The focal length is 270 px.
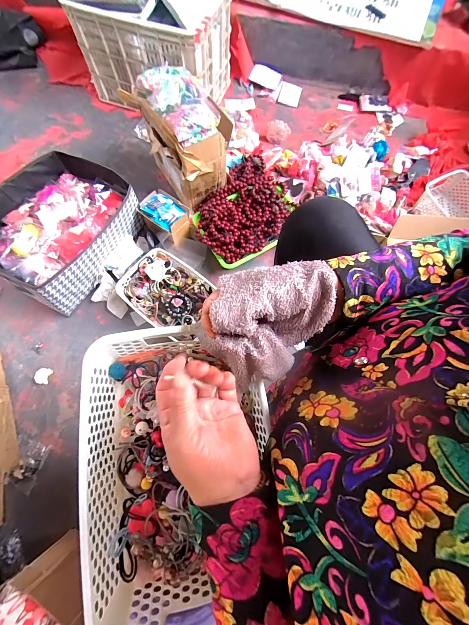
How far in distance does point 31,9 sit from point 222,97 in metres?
1.050

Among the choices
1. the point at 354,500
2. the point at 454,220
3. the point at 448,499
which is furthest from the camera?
the point at 454,220

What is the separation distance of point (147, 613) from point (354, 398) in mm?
299

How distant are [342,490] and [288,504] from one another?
0.148 feet

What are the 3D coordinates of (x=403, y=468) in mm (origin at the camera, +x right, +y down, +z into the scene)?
(102, 95, 162)

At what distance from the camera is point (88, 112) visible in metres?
1.207

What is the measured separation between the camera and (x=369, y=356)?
242mm

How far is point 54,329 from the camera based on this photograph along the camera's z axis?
0.834 m

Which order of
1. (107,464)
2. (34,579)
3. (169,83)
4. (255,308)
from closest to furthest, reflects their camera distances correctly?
(255,308), (107,464), (34,579), (169,83)

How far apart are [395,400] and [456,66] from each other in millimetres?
1586

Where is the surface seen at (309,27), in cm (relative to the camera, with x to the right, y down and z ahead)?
(30.9, -117.8, 118.1)

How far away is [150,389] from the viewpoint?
1.140 ft

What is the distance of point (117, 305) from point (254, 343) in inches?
27.47

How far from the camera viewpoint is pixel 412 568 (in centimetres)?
12.9

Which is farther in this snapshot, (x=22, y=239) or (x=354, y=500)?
(x=22, y=239)

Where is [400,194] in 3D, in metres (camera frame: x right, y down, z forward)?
(0.638, -0.450, 1.076)

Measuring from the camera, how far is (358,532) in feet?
0.514

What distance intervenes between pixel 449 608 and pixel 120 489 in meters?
0.327

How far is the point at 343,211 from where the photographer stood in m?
0.435

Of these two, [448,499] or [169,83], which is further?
[169,83]

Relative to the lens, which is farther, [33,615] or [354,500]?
[33,615]

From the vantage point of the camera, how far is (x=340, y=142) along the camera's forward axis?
3.601 ft

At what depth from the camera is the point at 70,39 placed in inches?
56.28
